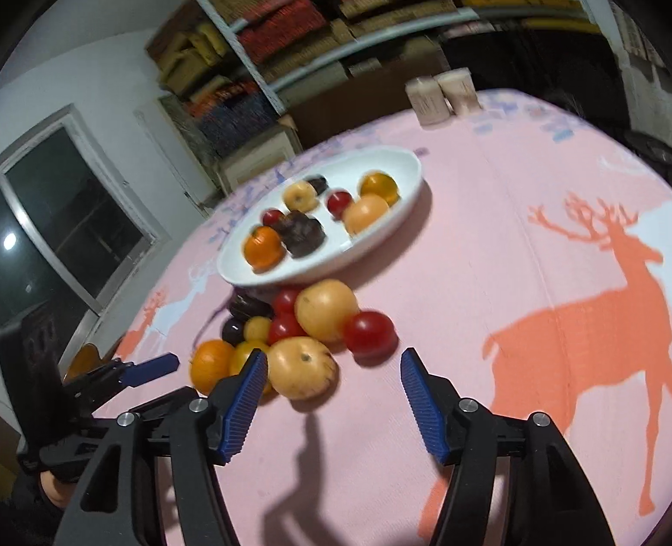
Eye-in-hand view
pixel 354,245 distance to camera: 0.190 metres
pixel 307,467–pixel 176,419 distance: 0.092 metres
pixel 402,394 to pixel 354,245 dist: 0.107 metres
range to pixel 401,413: 0.122 metres
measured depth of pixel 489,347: 0.122 metres
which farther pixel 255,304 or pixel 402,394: pixel 255,304
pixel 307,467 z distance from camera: 0.119 metres
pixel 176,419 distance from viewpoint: 0.062 metres
